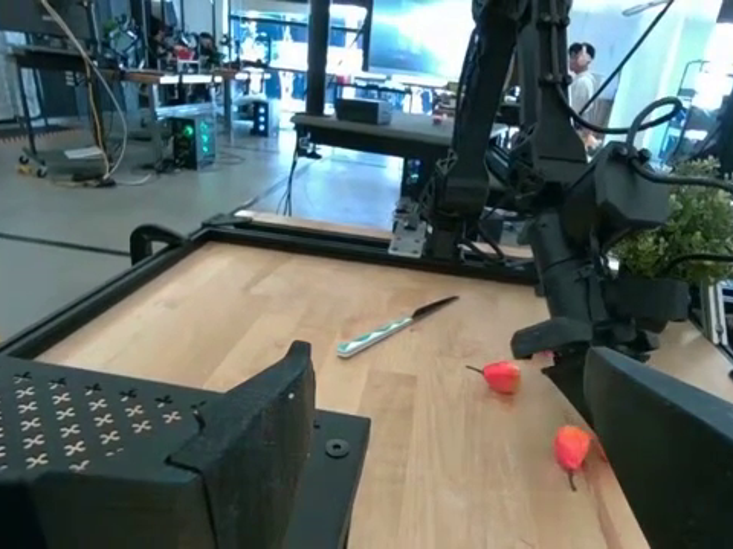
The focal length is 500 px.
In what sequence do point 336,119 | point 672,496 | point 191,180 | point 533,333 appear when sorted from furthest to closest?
point 191,180
point 336,119
point 533,333
point 672,496

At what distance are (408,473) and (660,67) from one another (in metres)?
5.281

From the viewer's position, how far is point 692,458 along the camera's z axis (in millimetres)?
68

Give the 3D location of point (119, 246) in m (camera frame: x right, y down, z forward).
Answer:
(-1.433, -0.163, 2.988)

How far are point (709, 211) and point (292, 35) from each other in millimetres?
5602

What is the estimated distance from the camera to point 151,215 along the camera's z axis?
356.8 centimetres

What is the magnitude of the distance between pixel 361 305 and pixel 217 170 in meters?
4.664

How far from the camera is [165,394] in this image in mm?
217

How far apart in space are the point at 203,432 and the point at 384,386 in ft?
1.337

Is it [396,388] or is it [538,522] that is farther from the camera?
[396,388]

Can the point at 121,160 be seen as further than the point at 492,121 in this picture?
Yes

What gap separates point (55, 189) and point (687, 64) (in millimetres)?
5473

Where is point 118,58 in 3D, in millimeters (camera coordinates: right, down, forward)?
(-2051, -1793, 4253)

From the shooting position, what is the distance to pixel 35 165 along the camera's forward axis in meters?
4.217

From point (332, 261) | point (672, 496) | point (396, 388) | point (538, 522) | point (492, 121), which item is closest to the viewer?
point (672, 496)

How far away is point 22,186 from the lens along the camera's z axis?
389.0 cm

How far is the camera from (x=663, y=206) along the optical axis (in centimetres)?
36.0

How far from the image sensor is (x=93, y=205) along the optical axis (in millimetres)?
3670

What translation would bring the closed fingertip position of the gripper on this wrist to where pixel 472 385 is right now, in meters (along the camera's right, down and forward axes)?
(0.087, 0.089, 0.371)

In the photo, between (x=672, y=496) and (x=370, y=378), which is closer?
(x=672, y=496)

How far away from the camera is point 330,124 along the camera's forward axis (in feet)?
4.016

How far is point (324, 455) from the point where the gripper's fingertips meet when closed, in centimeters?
10.2

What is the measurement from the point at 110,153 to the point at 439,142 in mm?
4356

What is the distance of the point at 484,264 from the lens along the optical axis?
2.443 ft

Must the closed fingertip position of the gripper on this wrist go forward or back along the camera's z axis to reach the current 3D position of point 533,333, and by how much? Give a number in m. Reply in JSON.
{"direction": "forward", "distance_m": 0.263}

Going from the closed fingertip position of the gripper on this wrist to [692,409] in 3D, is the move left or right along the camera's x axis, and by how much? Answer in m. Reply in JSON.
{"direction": "right", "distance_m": 0.031}

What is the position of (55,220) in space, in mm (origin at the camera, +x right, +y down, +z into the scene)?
(-1984, -346, 3303)
